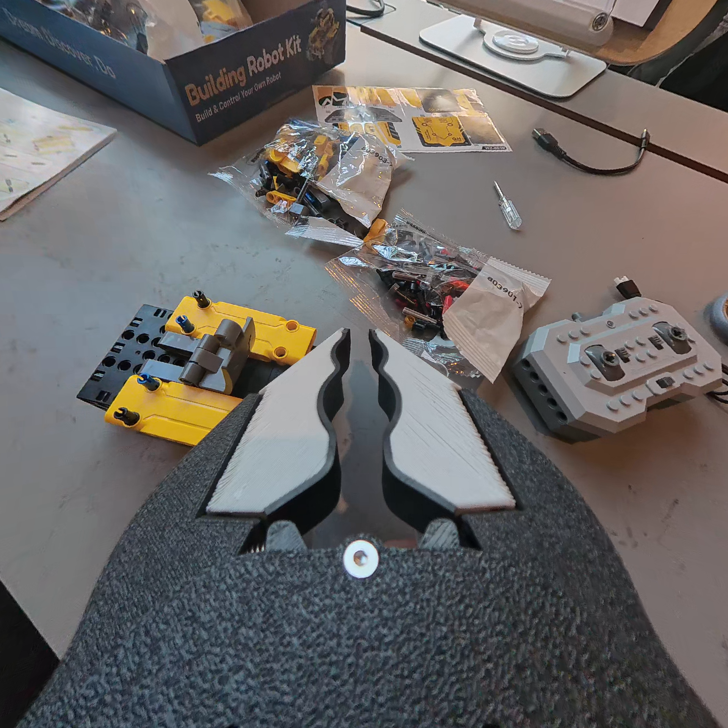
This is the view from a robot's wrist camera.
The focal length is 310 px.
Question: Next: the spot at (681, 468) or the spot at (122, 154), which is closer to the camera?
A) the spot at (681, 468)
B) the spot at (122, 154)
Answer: A) the spot at (681, 468)

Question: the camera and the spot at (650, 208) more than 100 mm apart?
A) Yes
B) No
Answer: A) Yes

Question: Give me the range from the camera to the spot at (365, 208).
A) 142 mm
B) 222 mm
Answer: B) 222 mm

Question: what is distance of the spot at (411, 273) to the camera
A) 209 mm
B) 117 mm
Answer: A) 209 mm

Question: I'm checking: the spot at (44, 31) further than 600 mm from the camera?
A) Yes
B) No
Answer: B) No

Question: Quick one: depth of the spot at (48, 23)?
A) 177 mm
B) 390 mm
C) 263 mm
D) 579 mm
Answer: C) 263 mm

